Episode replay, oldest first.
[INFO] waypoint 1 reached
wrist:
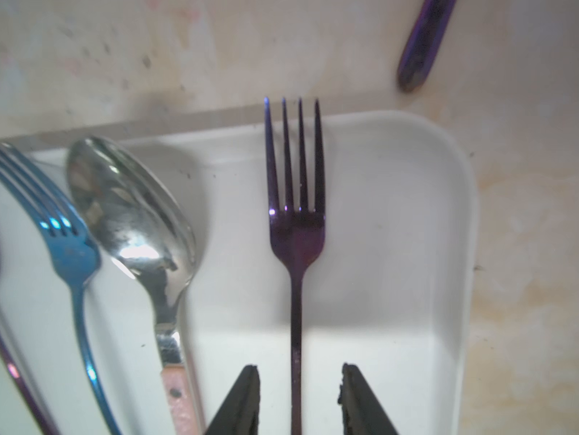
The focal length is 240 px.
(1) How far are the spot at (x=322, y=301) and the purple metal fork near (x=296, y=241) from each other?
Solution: The distance of the spot at (x=322, y=301) from the purple metal fork near (x=296, y=241) is about 31 mm.
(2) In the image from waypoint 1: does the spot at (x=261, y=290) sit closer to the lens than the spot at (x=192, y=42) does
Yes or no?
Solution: no
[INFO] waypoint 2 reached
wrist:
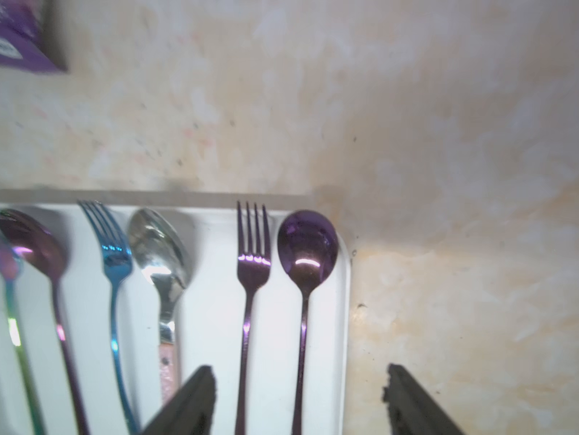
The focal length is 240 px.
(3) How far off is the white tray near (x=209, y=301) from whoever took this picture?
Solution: The white tray near (x=209, y=301) appears at a camera distance of 182 mm.
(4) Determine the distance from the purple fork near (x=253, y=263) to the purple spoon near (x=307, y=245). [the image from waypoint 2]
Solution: The purple fork near (x=253, y=263) and the purple spoon near (x=307, y=245) are 45 mm apart.
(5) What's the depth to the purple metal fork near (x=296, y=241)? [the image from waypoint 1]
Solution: From where the picture was taken, the purple metal fork near (x=296, y=241) is about 100 mm away.
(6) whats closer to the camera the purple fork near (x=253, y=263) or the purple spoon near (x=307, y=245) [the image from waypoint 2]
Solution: In the comparison between the purple fork near (x=253, y=263) and the purple spoon near (x=307, y=245), the closer to the camera is the purple spoon.
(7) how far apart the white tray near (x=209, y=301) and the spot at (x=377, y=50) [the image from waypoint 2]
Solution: The spot at (x=377, y=50) lies at a distance from the white tray near (x=209, y=301) of about 190 mm.
